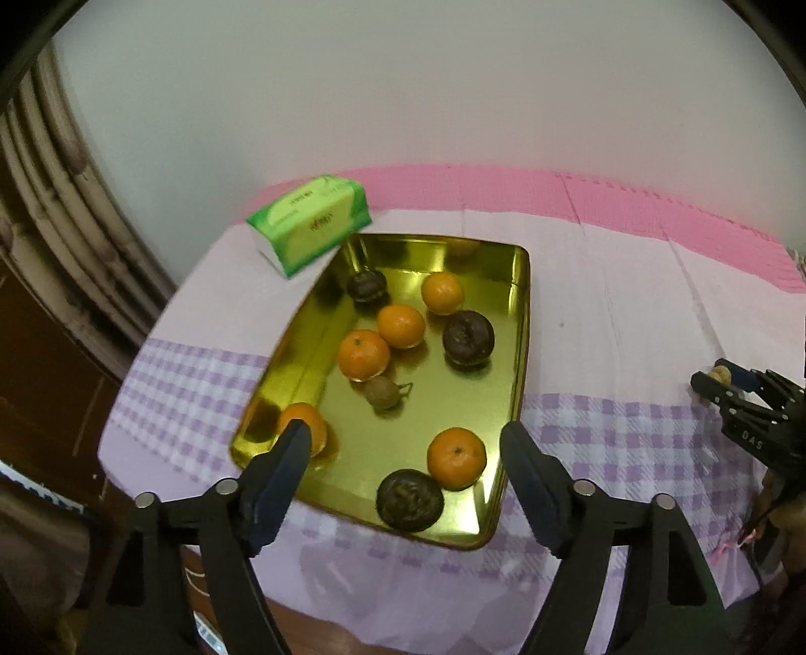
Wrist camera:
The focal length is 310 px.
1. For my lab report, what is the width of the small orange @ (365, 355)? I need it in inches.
About 1.6 inches.
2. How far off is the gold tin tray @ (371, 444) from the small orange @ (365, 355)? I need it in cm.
~6.6 centimetres
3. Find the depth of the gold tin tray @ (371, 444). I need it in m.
I'd estimate 0.219 metres.
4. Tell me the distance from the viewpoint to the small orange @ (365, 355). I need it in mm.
The small orange @ (365, 355) sits about 229 millimetres away.
